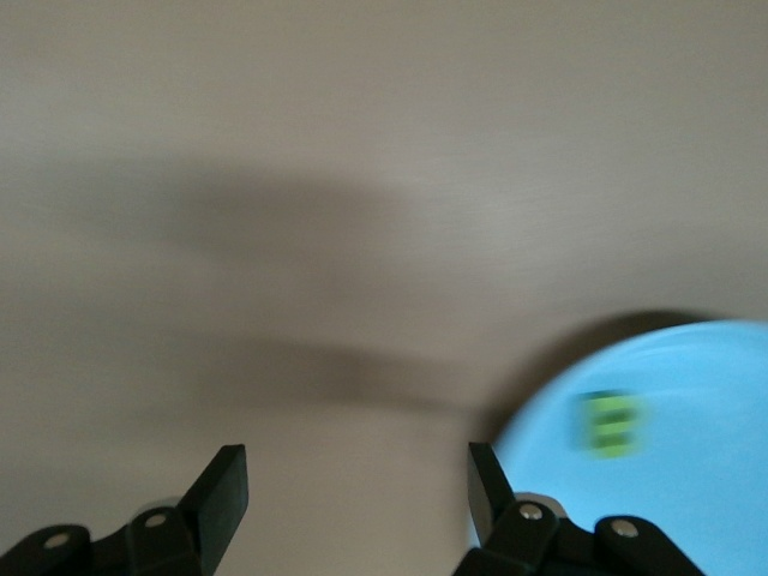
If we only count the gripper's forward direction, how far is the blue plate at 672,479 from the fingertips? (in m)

0.058 m.

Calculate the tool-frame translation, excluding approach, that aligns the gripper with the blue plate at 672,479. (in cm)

Right: 15.3 cm, then down: 4.1 cm.

